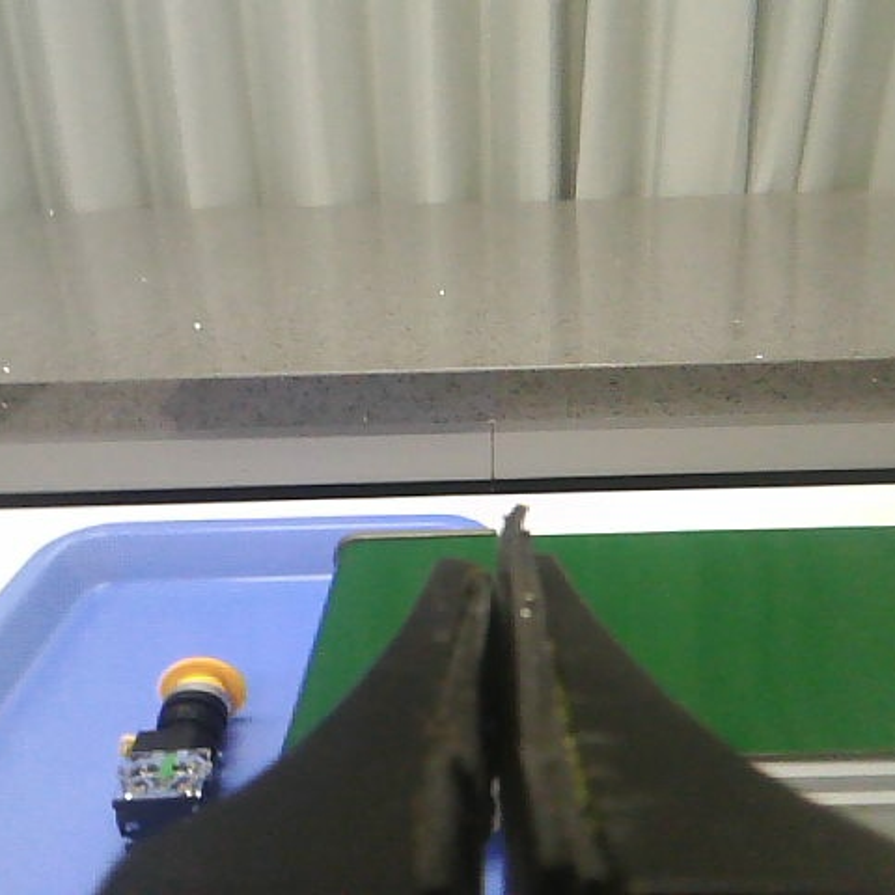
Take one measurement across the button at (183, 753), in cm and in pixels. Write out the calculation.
Actual size ≈ 3.8 cm
Opposite edges: (135, 734), (219, 767)
Size in the image = √((219 − 135)² + (767 − 734)²) = 90 px
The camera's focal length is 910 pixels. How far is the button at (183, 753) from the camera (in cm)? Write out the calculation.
Distance = focal length × actual size ÷ size in the image = 910 × 3.8 ÷ 90 = 38.4 cm
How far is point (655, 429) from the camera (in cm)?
62.6
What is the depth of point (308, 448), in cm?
62.7
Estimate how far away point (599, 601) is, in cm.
40.0
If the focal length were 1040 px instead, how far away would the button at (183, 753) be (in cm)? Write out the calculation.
Distance = focal length × actual size ÷ size in the image = 1040 × 3.8 ÷ 90 = 43.9 cm
